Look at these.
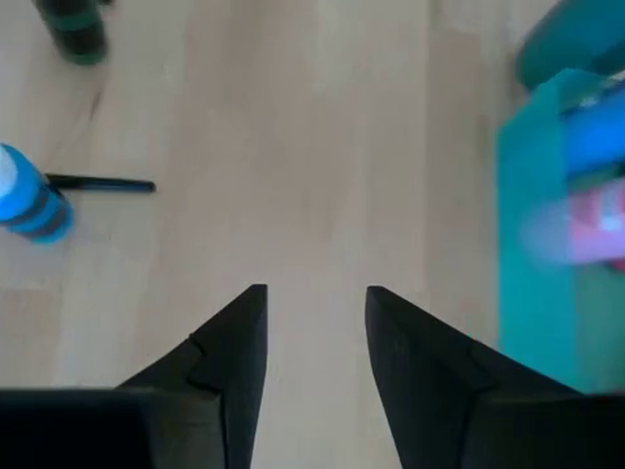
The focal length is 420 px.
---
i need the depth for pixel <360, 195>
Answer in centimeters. Close to 30.7 centimetres.
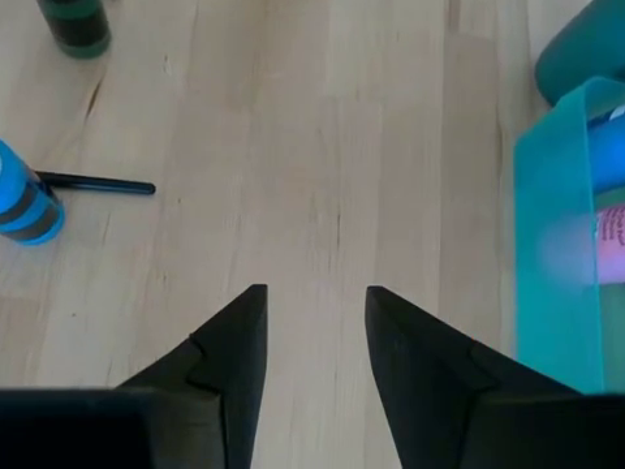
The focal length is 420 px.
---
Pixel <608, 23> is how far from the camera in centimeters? 28.8 centimetres.
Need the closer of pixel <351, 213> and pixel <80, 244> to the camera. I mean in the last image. Looks like pixel <80, 244>.
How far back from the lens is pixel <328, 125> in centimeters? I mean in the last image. Pixel <328, 125> sits about 29.2 centimetres away.
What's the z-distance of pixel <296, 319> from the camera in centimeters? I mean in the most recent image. 25.8 centimetres from the camera.
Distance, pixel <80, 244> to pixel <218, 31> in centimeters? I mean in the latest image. Roughly 16.7 centimetres in a straight line.
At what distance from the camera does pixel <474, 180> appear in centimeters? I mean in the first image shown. Close to 33.7 centimetres.
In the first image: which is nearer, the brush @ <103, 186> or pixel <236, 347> It's pixel <236, 347>.
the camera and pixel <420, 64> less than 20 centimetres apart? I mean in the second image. No.
